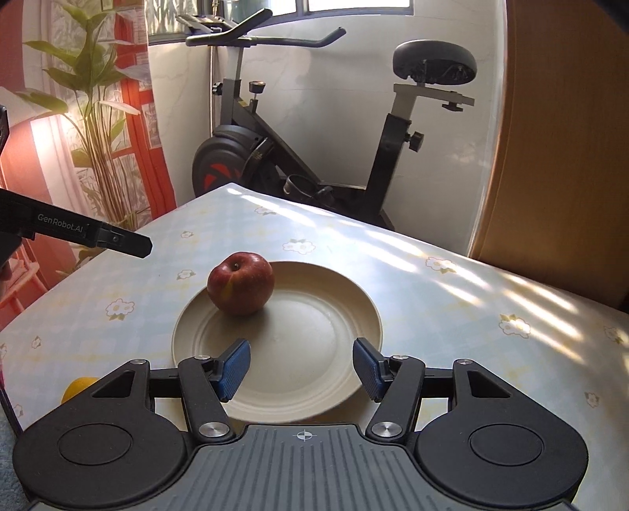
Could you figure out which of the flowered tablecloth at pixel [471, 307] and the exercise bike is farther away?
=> the exercise bike
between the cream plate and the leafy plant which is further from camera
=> the leafy plant
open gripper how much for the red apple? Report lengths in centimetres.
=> 6.8 centimeters
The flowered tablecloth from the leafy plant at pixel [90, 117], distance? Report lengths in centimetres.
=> 90.6 centimeters
